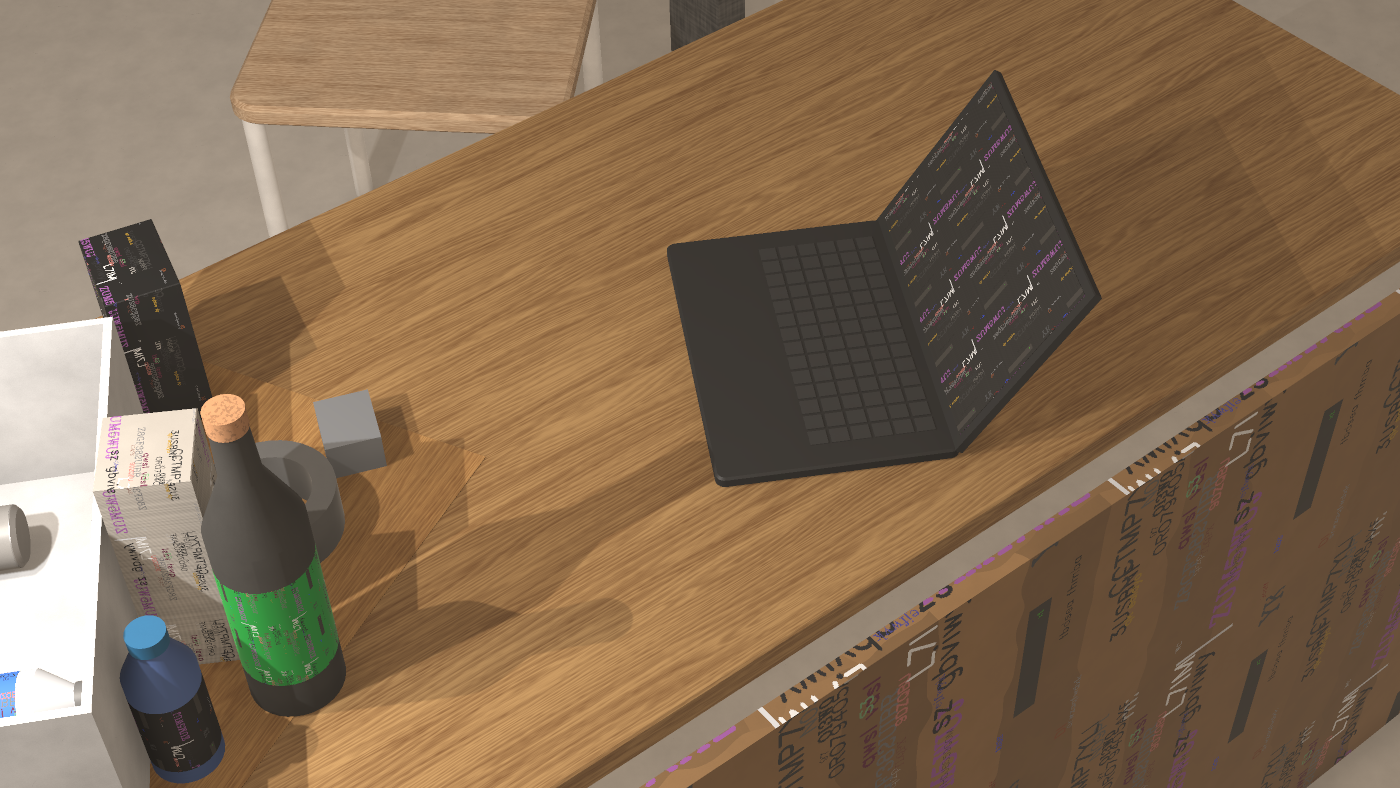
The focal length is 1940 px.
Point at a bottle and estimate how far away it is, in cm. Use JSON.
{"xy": [268, 572], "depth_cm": 138.3}
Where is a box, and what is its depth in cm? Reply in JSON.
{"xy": [148, 316], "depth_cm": 163.3}
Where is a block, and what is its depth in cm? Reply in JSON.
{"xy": [350, 433], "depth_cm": 166.6}
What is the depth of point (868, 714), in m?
1.41
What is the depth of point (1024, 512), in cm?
256.0
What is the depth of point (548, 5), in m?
2.61
